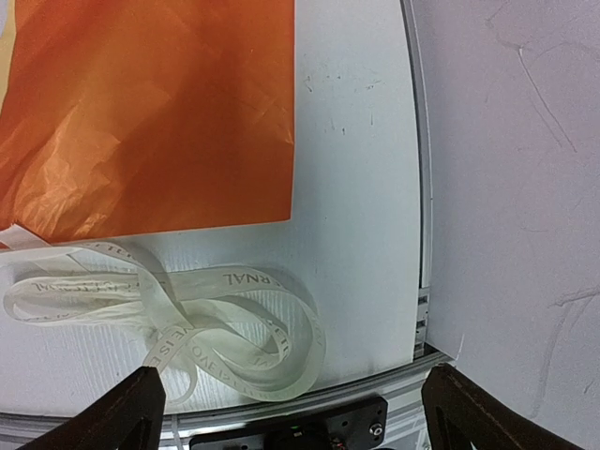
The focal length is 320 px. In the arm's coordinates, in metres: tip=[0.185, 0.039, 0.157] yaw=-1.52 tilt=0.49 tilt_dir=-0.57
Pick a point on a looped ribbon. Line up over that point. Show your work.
Looped ribbon: at (194, 308)
Spot straight below the gripper: (234, 275)
Offset right in the image: about -0.033 m
Offset up in the image: about -0.025 m
Image right, in the arm's axes = (cos(yaw), sin(yaw)) = (cos(-1.52), sin(-1.52)) = (0.051, -0.999)
Image up, in the arm's axes = (-sin(yaw), cos(yaw)) = (0.999, 0.051)
Move = offset right * image right + offset up * image up = -0.033 * (0.051, -0.999) + (-0.025) * (0.999, 0.051) = (-0.027, 0.032) m
New position = tip + move = (0.185, 0.039) + (-0.027, 0.032) = (0.158, 0.071) m
Length of the move = sqrt((-0.027)^2 + 0.032^2) = 0.042 m
Lined up before the move (within 0.02 m)? 0.042 >= 0.02, so no
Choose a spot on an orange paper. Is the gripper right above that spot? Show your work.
Orange paper: at (146, 114)
Spot straight below the gripper: (234, 275)
Offset right in the image: about -0.067 m
Offset up in the image: about 0.125 m
Image right, in the arm's axes = (cos(yaw), sin(yaw)) = (cos(-1.52), sin(-1.52)) = (0.051, -0.999)
Image up, in the arm's axes = (-sin(yaw), cos(yaw)) = (0.999, 0.051)
Move = offset right * image right + offset up * image up = -0.067 * (0.051, -0.999) + 0.125 * (0.999, 0.051) = (0.121, 0.073) m
New position = tip + move = (0.185, 0.039) + (0.121, 0.073) = (0.306, 0.112) m
Length of the move = sqrt(0.121^2 + 0.073^2) = 0.141 m
Lined up (within 0.02 m)? 0.141 >= 0.02, so no
